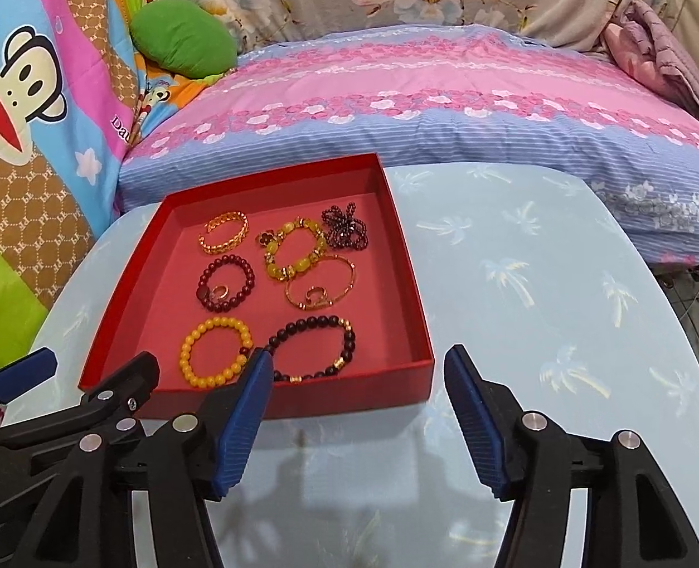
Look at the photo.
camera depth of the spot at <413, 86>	515 millimeters
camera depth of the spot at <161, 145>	499 millimeters
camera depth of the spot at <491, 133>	385 millimeters
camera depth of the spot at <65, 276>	352 millimeters
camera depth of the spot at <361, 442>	191 millimeters
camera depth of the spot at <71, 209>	357 millimeters
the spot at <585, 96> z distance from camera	475 millimeters
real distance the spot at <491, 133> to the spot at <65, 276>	599 millimeters
